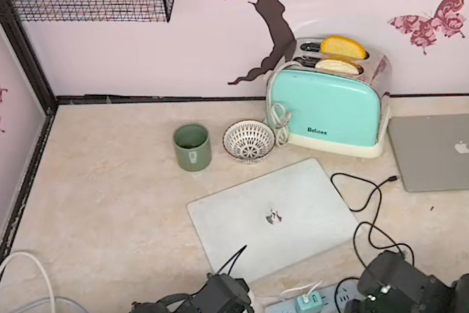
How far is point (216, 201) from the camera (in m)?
1.038
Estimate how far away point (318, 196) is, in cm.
105.0
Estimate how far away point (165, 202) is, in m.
1.052
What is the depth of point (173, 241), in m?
0.989
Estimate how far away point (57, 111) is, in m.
1.225
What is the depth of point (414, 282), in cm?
57.0
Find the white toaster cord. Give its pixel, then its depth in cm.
(280, 120), 104.5 cm
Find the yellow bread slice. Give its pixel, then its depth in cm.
(331, 46), 107.2 cm
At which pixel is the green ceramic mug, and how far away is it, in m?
(192, 142), 1.077 m
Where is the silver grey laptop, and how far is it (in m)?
(432, 153), 1.115 m
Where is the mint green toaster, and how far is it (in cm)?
(335, 103), 102.2 cm
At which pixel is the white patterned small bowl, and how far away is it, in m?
(248, 140), 1.132 m
